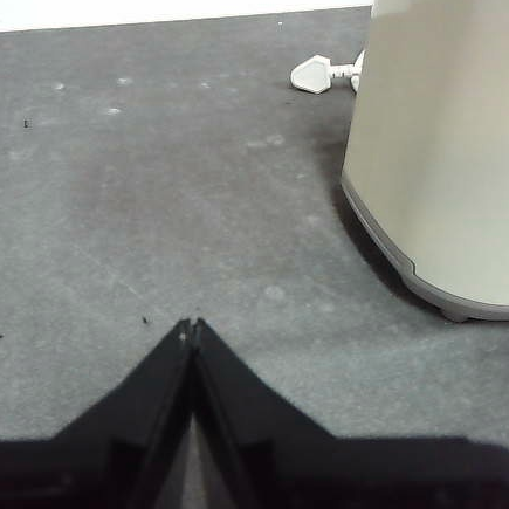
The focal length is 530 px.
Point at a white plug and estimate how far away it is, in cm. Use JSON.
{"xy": [314, 75], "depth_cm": 50.3}
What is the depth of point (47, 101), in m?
0.498
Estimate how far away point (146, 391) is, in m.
0.092
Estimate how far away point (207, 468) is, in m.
0.103
